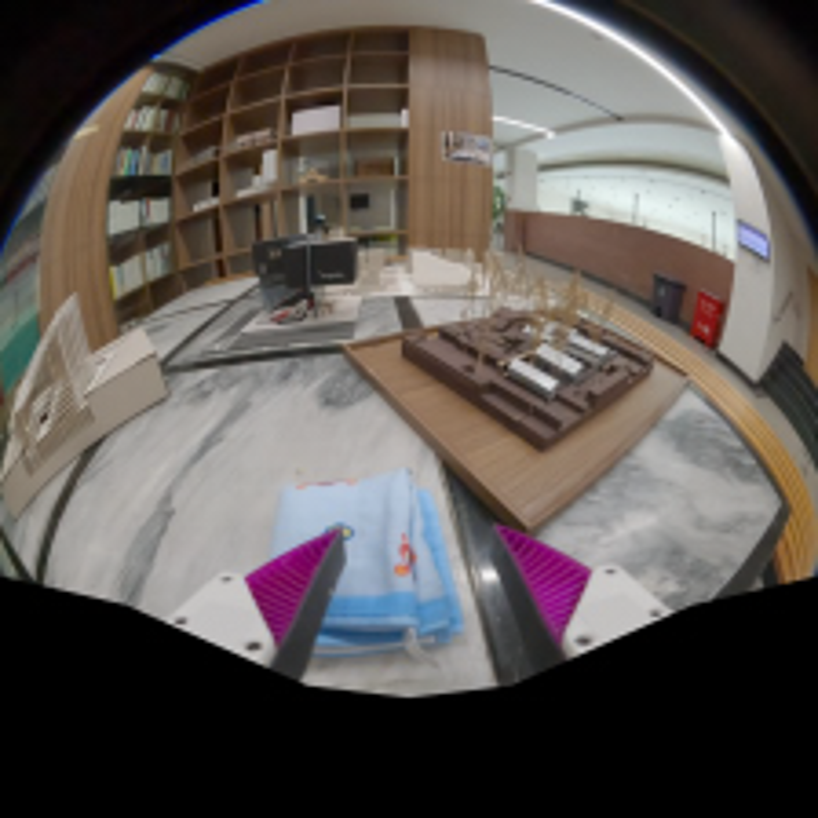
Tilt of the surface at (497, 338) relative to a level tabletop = 1°
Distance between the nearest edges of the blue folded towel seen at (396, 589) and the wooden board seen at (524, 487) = 42 mm
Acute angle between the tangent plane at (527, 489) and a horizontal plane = 0°
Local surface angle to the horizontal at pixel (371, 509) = 6°
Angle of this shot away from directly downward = 56°
